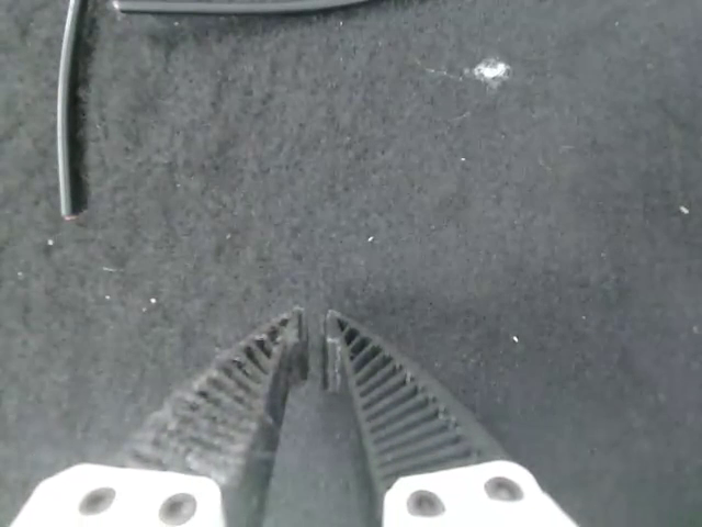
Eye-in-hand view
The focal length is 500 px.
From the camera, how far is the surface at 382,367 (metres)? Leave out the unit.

0.108

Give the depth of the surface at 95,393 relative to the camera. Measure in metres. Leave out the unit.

0.132

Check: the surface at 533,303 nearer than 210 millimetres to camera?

Yes

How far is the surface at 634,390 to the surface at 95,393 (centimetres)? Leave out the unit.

14.2

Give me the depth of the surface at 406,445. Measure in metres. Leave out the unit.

0.086

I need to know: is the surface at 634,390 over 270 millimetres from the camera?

No

